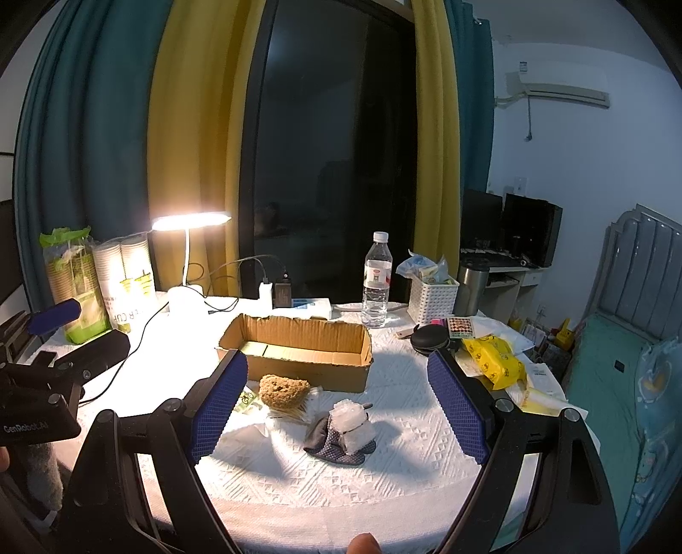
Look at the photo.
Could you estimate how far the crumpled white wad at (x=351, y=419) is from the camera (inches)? 11.6 in
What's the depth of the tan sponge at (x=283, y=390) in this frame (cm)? 33.8 cm
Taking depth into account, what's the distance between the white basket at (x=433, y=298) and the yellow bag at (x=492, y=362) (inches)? 8.8 in
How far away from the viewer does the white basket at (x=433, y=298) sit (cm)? 60.5 cm
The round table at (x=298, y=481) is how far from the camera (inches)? 9.9 in
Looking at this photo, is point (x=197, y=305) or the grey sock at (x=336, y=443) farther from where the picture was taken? Point (x=197, y=305)
